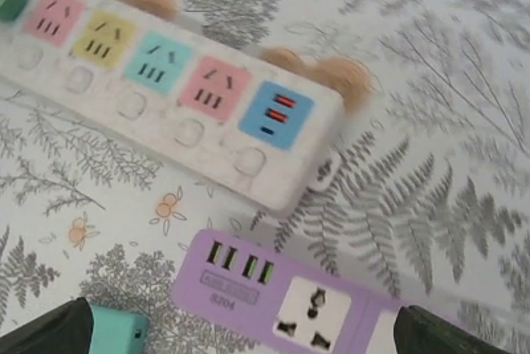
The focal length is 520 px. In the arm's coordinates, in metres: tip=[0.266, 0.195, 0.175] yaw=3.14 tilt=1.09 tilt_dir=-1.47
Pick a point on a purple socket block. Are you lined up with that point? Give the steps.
Purple socket block: pixel (281, 302)
Where the gripper would land if it went straight down: (294, 337)
Offset right in the image ≈ -0.006 m
Offset up in the image ≈ 0.018 m
Image right, in the arm's axes = (cos(yaw), sin(yaw)) = (cos(3.14), sin(3.14)) = (-1.000, 0.002)
Image up, in the arm's axes = (-sin(yaw), cos(yaw)) = (-0.002, -1.000)
Move = offset right × image right + offset up × image up = -0.006 × (-1.000, 0.002) + 0.018 × (-0.002, -1.000) = (0.006, -0.018) m
New position = tip + move = (0.266, 0.195) + (0.006, -0.018) = (0.272, 0.177) m
Distance to move = √(0.006² + (-0.018)²) = 0.019 m
Lined up (within 0.02 m)? 0.019 < 0.02, so yes
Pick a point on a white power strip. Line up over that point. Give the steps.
White power strip: pixel (249, 125)
Where the gripper would land if it went straight down: (294, 337)
Offset right in the image ≈ -0.023 m
Offset up in the image ≈ 0.121 m
Image right, in the arm's axes = (cos(yaw), sin(yaw)) = (cos(3.14), sin(3.14)) = (-1.000, 0.002)
Image up, in the arm's axes = (-sin(yaw), cos(yaw)) = (-0.002, -1.000)
Move = offset right × image right + offset up × image up = -0.023 × (-1.000, 0.002) + 0.121 × (-0.002, -1.000) = (0.023, -0.121) m
New position = tip + move = (0.266, 0.195) + (0.023, -0.121) = (0.289, 0.074) m
Distance to move = √(0.023² + (-0.121)²) = 0.123 m
Lined up to begin with (within 0.02 m)? 0.123 ≥ 0.02, so no
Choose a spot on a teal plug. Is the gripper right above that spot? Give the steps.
Teal plug: pixel (119, 333)
Where the gripper would land if it went straight down: (294, 337)
Offset right in the image ≈ -0.100 m
Offset up in the image ≈ 0.003 m
Image right, in the arm's axes = (cos(yaw), sin(yaw)) = (cos(3.14), sin(3.14)) = (-1.000, 0.002)
Image up, in the arm's axes = (-sin(yaw), cos(yaw)) = (-0.002, -1.000)
Move = offset right × image right + offset up × image up = -0.100 × (-1.000, 0.002) + 0.003 × (-0.002, -1.000) = (0.100, -0.003) m
New position = tip + move = (0.266, 0.195) + (0.100, -0.003) = (0.366, 0.192) m
Distance to move = √(0.100² + (-0.003)²) = 0.100 m
Lined up (within 0.02 m)? 0.100 ≥ 0.02, so no
